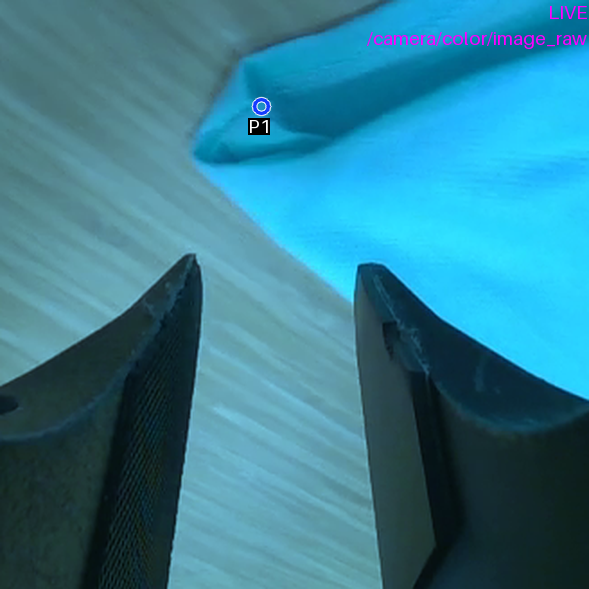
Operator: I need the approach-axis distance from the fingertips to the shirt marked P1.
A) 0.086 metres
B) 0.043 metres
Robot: B) 0.043 metres
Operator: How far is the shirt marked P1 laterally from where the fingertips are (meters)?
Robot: left 0.005 metres
